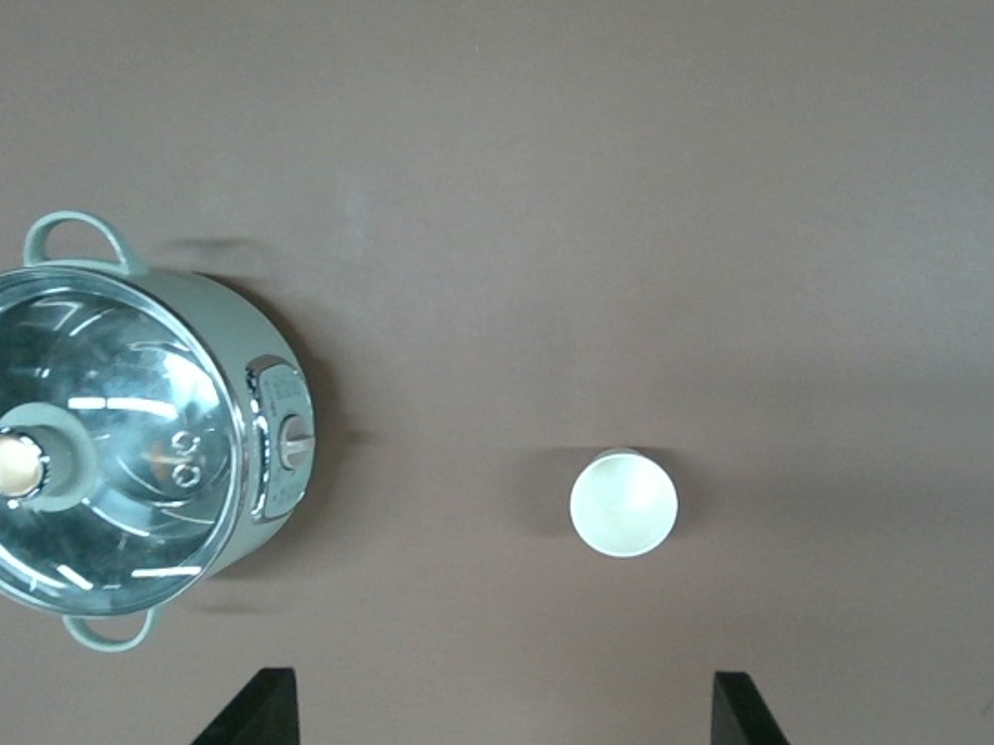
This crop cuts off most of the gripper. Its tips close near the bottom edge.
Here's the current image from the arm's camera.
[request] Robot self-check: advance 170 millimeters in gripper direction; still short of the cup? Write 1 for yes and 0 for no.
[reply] 1
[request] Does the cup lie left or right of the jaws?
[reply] My answer: right.
